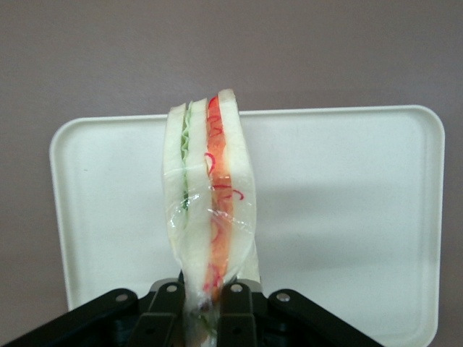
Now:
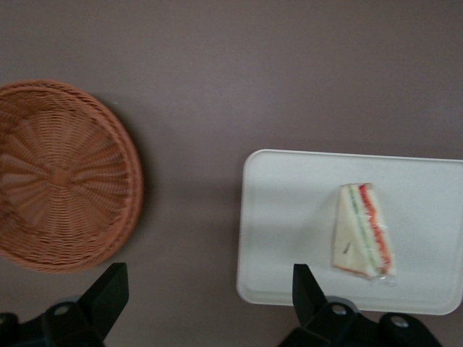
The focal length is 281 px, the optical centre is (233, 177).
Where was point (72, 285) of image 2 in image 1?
out of view
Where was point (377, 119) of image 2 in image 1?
[266, 55]
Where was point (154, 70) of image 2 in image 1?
out of view
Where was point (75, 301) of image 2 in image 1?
on the gripper
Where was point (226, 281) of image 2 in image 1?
out of view
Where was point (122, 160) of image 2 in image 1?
out of view
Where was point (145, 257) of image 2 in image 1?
out of view
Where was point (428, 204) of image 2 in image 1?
[367, 184]
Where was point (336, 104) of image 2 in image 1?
[197, 35]
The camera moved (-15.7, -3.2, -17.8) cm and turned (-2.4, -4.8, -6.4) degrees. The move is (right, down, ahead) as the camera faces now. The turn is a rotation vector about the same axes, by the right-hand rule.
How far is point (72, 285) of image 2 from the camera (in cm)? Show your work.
Same point in image 1: out of view, so can't triangulate
Depth ≈ 49.8 cm
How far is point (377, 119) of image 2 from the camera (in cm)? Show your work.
Same point in image 1: (266, 55)
Lens distortion: small
With the camera's turn undone = (266, 55) rotated by (2.4, 4.8, 6.4) degrees = (306, 45)
Disparity in y = 45 - 119 = -74 px
Pixels from centre = 45 - 177 = -132 px
Depth = (focal length · move down - pixels from centre · move ahead) / disparity = (281 · (-3.2) - (-132) · (-17.8)) / (-74) = (-899.2 - 2349.6) / (-74) = -3248.8 / (-74) = 43.9 cm
